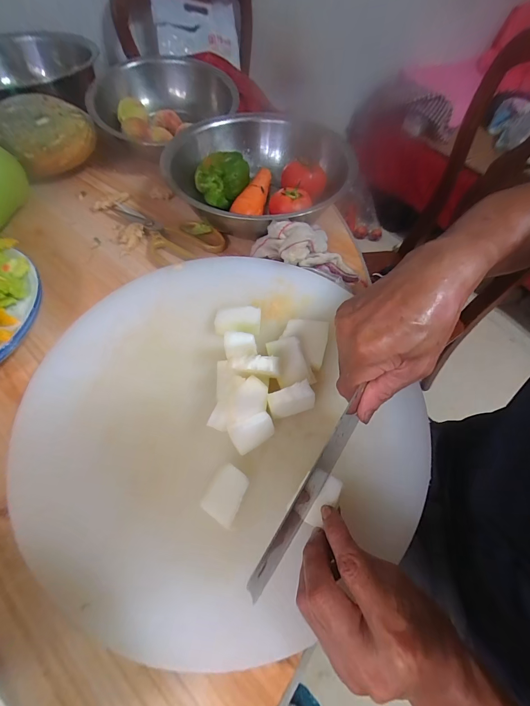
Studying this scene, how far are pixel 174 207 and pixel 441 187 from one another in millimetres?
769

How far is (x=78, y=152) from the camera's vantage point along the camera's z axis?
54.2 centimetres

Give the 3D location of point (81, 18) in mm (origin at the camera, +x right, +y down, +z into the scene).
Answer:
(-483, -878, 813)

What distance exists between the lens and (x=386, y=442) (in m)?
0.312

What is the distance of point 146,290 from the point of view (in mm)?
396

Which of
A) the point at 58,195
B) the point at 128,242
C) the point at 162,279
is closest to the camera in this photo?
the point at 162,279

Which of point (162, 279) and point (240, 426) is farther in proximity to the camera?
point (162, 279)

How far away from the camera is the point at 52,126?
19.88 inches

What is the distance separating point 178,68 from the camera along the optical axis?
64.9 centimetres

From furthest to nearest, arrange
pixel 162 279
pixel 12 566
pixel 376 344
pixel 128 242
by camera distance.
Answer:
1. pixel 128 242
2. pixel 162 279
3. pixel 12 566
4. pixel 376 344

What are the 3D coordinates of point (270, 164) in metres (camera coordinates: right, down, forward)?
(0.011, -0.361, 0.592)

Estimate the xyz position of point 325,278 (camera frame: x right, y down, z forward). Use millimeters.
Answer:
(84, -104, 429)

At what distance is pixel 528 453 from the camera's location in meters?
0.308

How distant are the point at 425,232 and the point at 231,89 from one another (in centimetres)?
69.0

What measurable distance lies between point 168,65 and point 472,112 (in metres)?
0.682

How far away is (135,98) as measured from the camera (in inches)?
24.49

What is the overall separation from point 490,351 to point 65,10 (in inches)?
70.17

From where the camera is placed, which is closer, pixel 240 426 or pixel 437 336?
pixel 437 336

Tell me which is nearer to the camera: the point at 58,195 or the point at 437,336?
the point at 437,336

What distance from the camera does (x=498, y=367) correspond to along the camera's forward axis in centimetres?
128.4

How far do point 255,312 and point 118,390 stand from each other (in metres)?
0.176

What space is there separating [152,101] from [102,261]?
44.0cm

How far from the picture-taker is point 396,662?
178 mm
